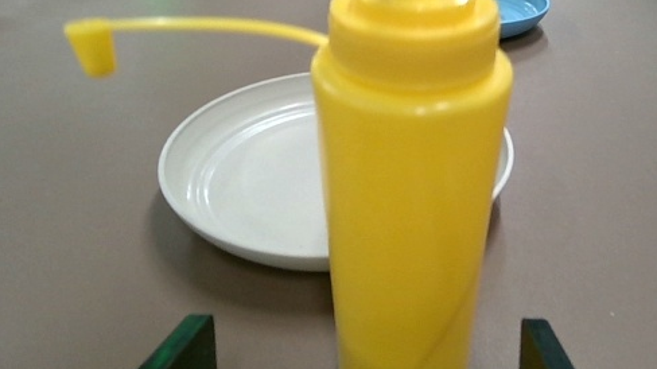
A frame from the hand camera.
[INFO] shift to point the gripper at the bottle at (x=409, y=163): 11 millimetres right / 61 millimetres up.
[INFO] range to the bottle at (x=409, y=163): 110 millimetres.
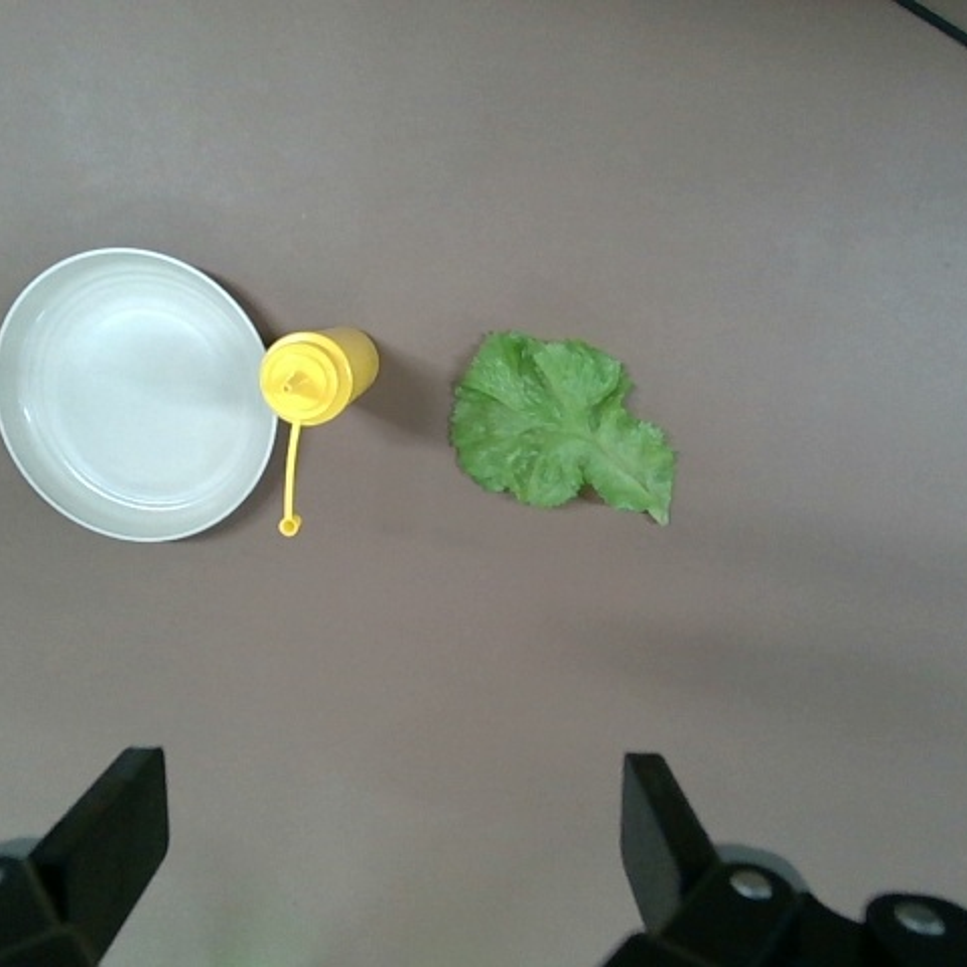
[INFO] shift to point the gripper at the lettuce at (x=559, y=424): 85 millimetres right / 60 millimetres up.
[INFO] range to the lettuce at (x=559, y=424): 523 millimetres.
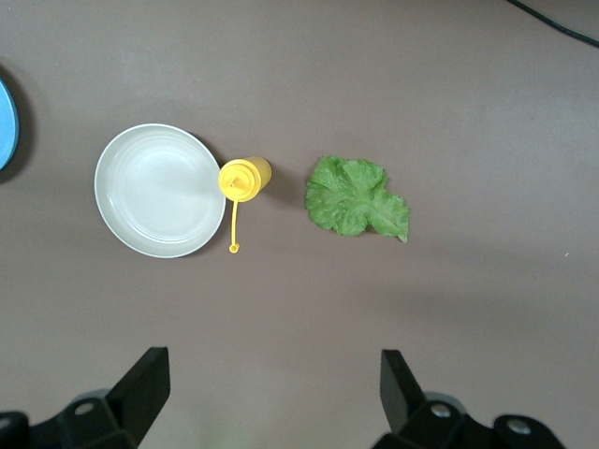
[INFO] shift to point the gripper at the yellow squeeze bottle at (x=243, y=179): 49 millimetres left / 83 millimetres up.
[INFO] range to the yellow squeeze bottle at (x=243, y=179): 388 millimetres.
